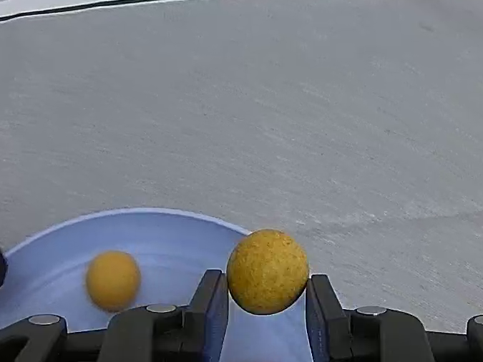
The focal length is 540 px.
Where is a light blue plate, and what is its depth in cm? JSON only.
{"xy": [174, 247], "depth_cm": 25.4}
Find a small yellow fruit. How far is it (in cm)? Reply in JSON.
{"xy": [266, 270], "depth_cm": 14.4}
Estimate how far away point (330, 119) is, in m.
0.323
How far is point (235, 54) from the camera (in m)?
0.358
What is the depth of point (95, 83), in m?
0.346
